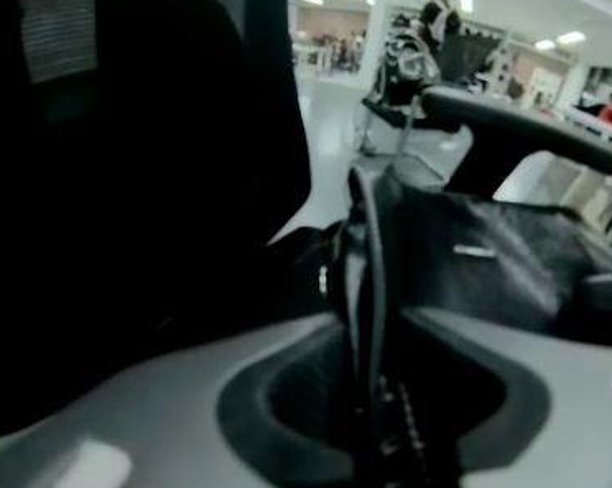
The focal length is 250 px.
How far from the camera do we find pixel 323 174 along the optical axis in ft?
4.808

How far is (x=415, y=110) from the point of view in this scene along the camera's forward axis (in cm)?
96.9

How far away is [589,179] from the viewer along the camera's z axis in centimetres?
25.5

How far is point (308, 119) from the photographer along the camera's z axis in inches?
87.34

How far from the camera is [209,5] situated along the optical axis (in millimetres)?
165

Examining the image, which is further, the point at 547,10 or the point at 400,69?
the point at 547,10

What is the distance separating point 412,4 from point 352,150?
3699 millimetres

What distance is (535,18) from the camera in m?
1.740

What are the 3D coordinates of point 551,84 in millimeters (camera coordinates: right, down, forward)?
(4342, -2758, 2402)

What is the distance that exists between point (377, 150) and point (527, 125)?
1.631 m

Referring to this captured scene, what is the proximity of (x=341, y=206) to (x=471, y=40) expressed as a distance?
1260 millimetres

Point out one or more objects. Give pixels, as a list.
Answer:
- thin black bag strap (370,327)

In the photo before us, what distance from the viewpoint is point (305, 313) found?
0.984ft

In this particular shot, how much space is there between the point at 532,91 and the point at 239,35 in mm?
5444

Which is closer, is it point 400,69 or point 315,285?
point 315,285

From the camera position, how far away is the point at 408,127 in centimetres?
102.0

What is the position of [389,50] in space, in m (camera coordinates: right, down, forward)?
(0.381, -0.994, 0.970)

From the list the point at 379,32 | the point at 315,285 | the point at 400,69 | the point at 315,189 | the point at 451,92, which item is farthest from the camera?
the point at 379,32
